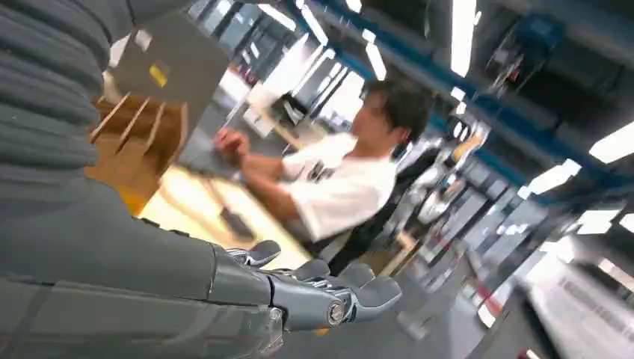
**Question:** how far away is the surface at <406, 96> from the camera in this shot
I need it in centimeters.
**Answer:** Roughly 94.5 cm from the viewpoint.

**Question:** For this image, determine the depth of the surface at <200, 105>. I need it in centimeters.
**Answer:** 65.1 cm.

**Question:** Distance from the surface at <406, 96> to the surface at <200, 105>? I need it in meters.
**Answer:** Around 0.584 m.

